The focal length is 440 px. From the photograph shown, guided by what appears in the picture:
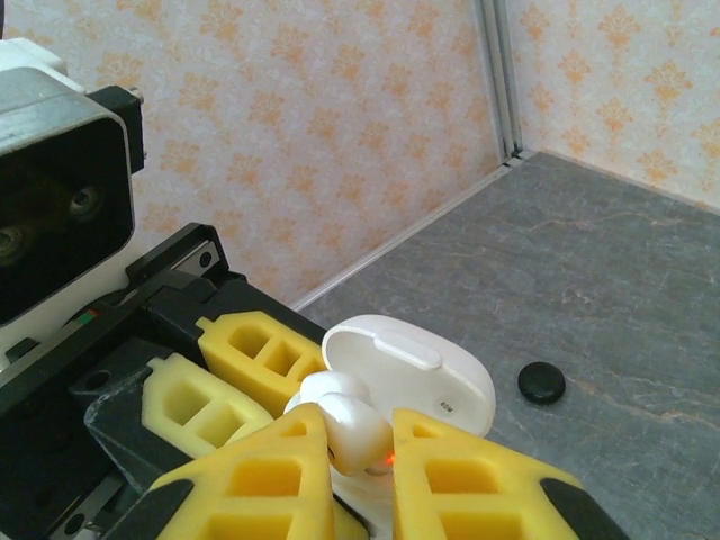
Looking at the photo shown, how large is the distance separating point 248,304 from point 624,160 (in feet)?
2.35

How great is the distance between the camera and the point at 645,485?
15.61 inches

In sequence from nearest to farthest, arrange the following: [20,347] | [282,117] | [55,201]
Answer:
1. [55,201]
2. [20,347]
3. [282,117]

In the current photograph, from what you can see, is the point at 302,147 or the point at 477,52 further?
the point at 477,52

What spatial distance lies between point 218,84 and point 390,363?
0.60m

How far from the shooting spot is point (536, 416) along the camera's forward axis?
47.3 cm

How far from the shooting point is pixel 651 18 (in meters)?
0.53

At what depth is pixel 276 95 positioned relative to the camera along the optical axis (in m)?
0.64

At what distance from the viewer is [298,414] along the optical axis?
0.09 m

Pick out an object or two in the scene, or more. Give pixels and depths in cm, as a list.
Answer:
- small round black puck [542, 384]: 47.7 cm

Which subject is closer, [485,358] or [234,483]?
[234,483]

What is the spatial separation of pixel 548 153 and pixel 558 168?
54 mm

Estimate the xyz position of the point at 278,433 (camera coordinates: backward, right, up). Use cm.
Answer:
(-7.9, -1.5, -3.0)

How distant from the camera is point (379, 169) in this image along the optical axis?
0.78m

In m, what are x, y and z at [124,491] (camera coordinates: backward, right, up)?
(-0.147, -0.081, -0.076)

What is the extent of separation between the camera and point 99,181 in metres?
0.10

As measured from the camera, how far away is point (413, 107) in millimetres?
751

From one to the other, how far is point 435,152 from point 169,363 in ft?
2.51
